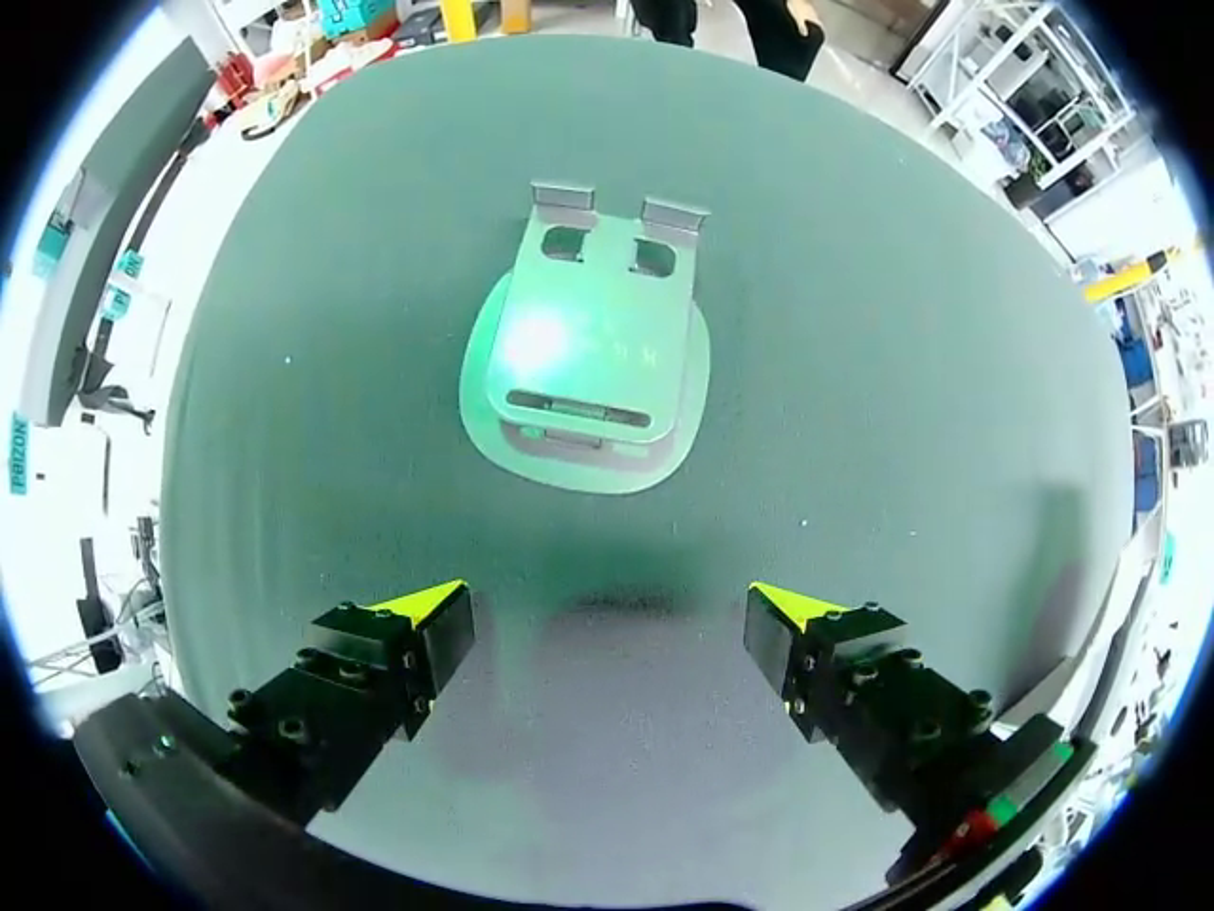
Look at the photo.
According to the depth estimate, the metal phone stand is 11.4 cm from the camera.
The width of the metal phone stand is 8.3 cm.
